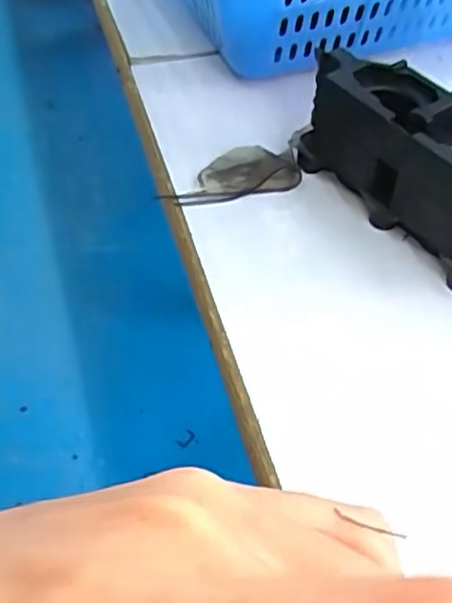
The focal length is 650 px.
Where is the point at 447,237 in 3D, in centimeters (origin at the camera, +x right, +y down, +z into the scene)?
(8.1, -2.4, 23.4)

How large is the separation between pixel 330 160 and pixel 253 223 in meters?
0.043

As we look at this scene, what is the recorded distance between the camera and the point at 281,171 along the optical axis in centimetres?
28.0

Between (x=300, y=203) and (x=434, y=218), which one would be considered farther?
(x=300, y=203)

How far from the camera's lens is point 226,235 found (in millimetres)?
276

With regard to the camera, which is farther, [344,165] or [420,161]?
[344,165]

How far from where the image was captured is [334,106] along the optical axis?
0.259 meters

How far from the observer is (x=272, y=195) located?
0.917ft

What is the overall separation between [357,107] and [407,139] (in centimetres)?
2.5

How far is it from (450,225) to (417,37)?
6.12 inches

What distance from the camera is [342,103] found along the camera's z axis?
0.822 feet

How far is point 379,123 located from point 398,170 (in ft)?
0.062

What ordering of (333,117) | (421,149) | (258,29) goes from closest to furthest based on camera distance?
1. (421,149)
2. (333,117)
3. (258,29)

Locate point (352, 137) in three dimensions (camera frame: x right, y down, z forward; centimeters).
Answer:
(5.0, -6.5, 25.5)

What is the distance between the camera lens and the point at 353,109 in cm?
24.3

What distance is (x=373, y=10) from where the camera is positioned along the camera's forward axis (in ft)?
1.006

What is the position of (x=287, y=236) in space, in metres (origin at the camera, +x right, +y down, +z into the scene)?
(0.027, -0.028, 0.276)

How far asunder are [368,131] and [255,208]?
0.059 m

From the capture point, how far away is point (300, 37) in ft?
0.997

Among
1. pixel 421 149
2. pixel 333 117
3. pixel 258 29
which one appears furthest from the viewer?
pixel 258 29

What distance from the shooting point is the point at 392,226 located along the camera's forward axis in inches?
10.46

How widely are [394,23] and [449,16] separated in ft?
0.117
